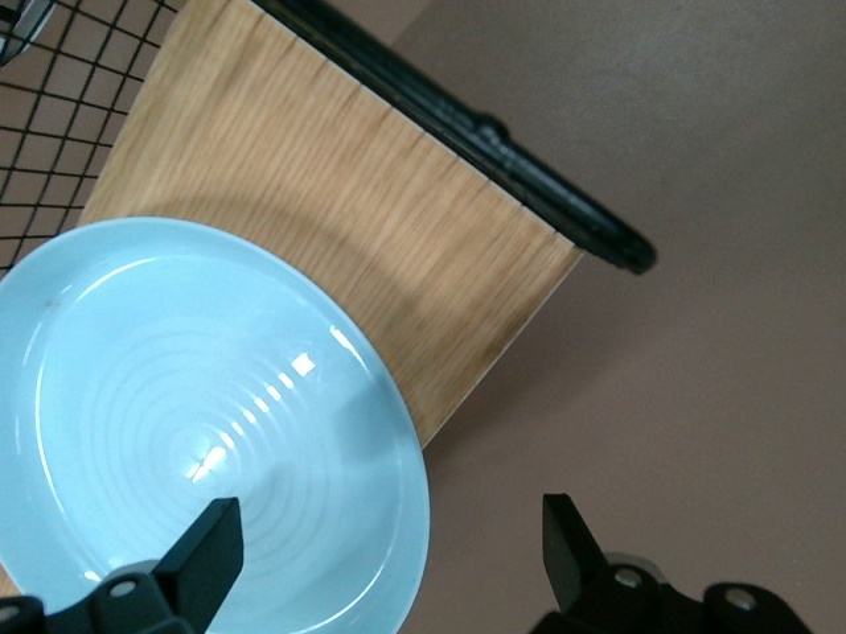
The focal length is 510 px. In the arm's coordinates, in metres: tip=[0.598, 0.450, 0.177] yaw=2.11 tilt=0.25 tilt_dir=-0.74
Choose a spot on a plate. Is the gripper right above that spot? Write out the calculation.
Plate: pixel (180, 373)
Spot straight below the gripper: (398, 494)
Error right in the image ≈ -0.083 m
Error up in the image ≈ 0.036 m
Image right, in the arm's axes = (cos(yaw), sin(yaw)) = (cos(2.11), sin(2.11)) = (-0.513, 0.858)
Image up, in the arm's axes = (-sin(yaw), cos(yaw)) = (-0.858, -0.513)
Move = error right · image right + error up · image up = -0.083 · (-0.513, 0.858) + 0.036 · (-0.858, -0.513) = (0.012, -0.090) m
Goal = tip + move = (0.598, 0.450) + (0.012, -0.090) = (0.610, 0.360) m
Length of the move = √(0.012² + (-0.090)²) = 0.091 m
Lined up (within 0.02 m)? 0.091 ≥ 0.02, so no
